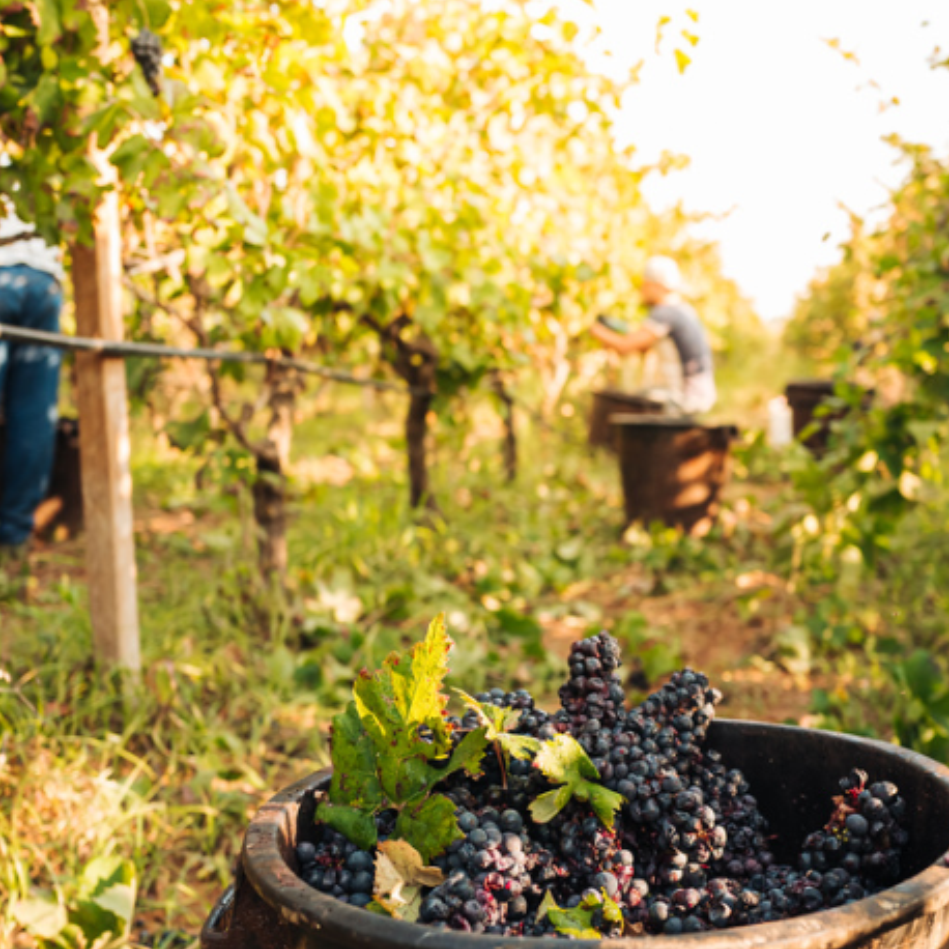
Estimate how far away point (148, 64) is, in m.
2.898
